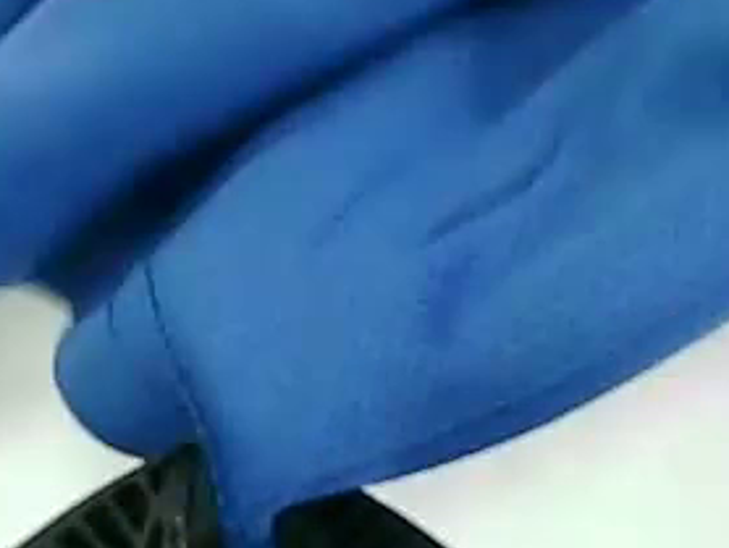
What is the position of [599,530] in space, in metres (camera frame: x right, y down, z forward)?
(0.042, 0.046, 0.214)

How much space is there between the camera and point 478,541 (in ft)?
0.709

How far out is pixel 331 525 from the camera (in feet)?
0.397

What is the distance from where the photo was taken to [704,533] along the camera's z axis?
21.3 cm

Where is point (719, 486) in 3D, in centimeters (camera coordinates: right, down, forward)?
(6.2, 3.7, 21.1)

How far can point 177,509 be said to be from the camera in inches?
4.73

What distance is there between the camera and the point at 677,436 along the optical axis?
209 millimetres

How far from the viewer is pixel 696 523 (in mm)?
213

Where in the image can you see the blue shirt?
[460, 190]

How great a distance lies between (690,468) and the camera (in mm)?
210

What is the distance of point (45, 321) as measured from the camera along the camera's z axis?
8.24 inches
